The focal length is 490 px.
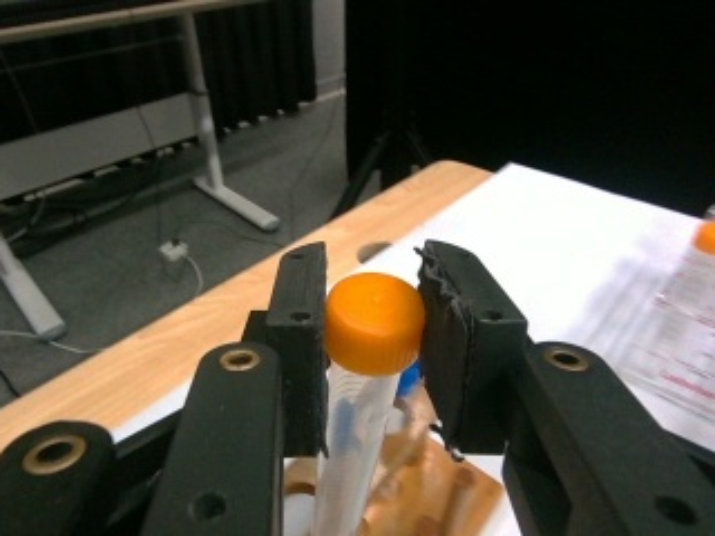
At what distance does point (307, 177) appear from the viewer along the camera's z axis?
6.549 ft

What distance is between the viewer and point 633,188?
1.070 meters

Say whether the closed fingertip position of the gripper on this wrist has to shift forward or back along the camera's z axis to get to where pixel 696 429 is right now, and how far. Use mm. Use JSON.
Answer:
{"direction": "forward", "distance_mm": 209}

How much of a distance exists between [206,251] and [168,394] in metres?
1.303

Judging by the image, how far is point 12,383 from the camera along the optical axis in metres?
1.136

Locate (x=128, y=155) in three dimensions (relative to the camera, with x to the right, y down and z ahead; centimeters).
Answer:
(-78.1, -38.5, 160.6)

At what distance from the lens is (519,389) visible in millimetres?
73

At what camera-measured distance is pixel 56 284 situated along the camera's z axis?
1437 mm

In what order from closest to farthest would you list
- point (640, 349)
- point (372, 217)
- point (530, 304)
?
point (640, 349) < point (530, 304) < point (372, 217)

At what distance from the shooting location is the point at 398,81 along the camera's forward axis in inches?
56.65

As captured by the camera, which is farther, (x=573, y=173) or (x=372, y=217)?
(x=573, y=173)

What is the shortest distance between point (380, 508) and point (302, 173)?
186.6cm

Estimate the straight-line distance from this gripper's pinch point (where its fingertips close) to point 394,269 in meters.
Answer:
0.345

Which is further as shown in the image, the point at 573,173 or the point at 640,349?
the point at 573,173

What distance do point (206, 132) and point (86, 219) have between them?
55.9 cm

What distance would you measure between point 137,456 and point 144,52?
6.943ft

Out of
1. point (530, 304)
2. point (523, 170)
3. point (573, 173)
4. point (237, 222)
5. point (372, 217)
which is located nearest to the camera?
point (530, 304)

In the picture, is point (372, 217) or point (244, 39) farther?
point (244, 39)

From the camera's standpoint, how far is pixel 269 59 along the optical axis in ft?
7.698

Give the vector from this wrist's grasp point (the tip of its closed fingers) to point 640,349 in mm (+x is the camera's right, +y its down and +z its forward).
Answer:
(192, 49, 231)

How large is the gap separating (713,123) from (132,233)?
5.349 ft

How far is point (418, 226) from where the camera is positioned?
0.518 m

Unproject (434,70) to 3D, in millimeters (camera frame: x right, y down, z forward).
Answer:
(217, -562, 1393)

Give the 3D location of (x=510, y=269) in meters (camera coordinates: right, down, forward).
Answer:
(0.141, 0.001, 0.458)

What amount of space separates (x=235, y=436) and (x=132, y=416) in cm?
33.8

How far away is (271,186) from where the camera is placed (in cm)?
193.7

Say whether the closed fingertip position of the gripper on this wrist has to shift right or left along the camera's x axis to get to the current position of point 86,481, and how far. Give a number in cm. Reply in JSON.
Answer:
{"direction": "left", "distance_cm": 3.3}
